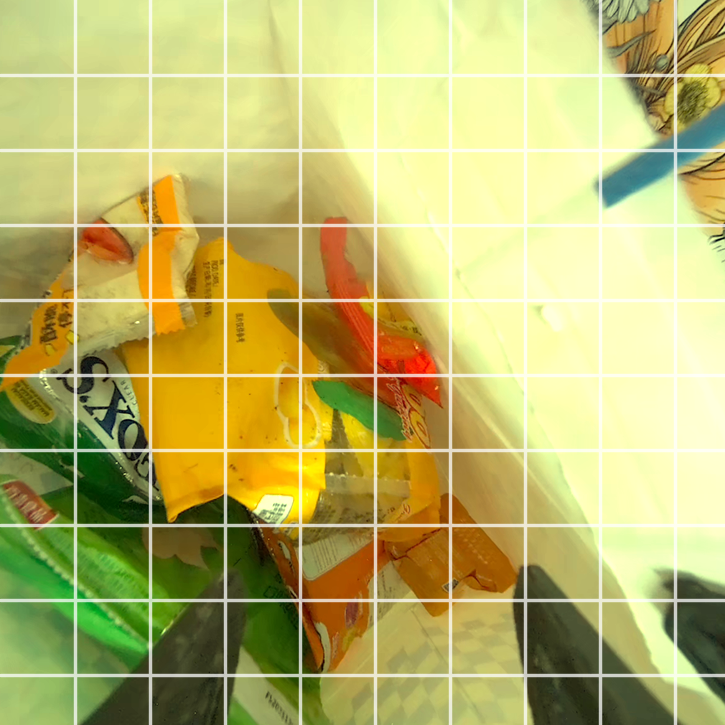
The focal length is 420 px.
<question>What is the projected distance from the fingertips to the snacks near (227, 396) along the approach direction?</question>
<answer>7.9 cm.</answer>
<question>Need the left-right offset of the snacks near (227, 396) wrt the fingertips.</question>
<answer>Left 5.9 cm.</answer>
